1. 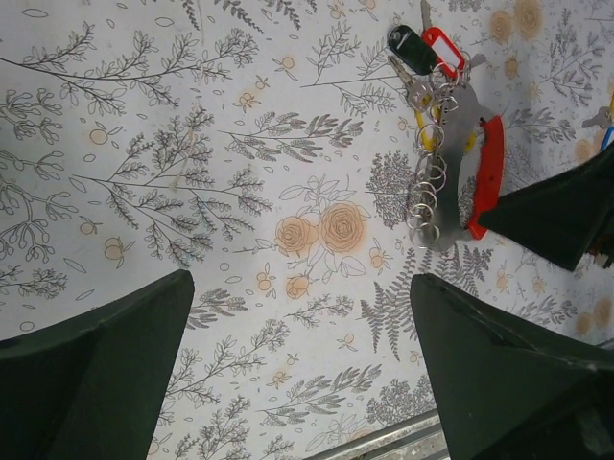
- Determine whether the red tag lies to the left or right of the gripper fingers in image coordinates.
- Right
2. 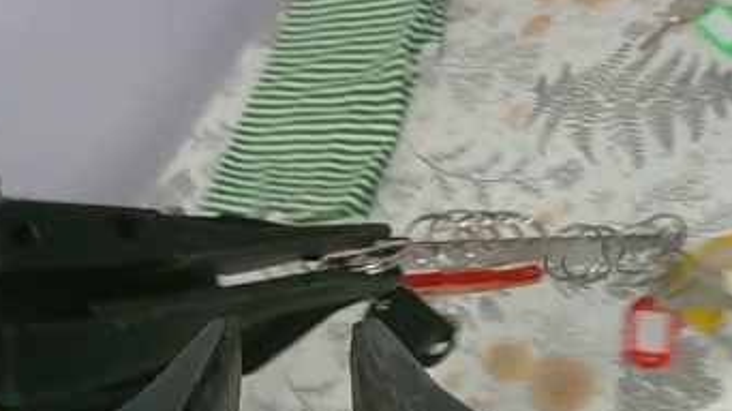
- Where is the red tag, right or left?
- Right
